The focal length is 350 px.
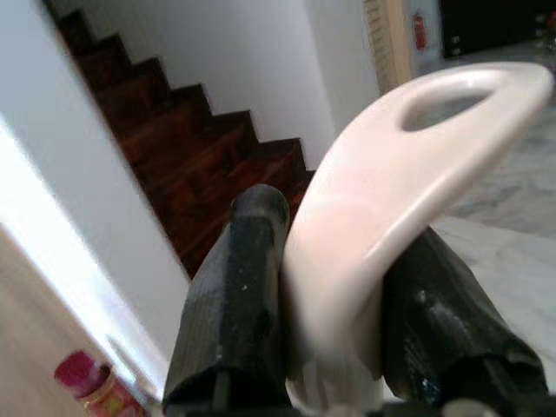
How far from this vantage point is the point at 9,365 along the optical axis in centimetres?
96.4

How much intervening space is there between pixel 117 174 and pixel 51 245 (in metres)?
0.201

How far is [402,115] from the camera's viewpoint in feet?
0.210

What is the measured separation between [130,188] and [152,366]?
452 millimetres

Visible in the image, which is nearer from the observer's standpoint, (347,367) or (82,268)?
(347,367)

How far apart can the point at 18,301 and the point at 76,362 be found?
0.245 m

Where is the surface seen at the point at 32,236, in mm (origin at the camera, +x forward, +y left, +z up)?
(785, 552, -76)

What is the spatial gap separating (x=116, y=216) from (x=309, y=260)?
0.769 meters

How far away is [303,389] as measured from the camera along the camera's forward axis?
0.214 ft

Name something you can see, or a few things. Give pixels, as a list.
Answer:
- dustpan handle [382,208]

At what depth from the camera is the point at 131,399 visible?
40.09 inches

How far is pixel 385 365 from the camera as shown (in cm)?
6.6

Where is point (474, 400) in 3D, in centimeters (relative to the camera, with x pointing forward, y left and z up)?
(6.5, -3.6, -3.6)

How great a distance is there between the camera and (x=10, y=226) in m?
0.843

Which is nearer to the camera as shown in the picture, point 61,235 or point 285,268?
point 285,268

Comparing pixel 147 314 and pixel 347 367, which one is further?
pixel 147 314

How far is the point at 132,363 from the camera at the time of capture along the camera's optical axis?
39.18 inches

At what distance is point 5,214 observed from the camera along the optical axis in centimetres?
80.0
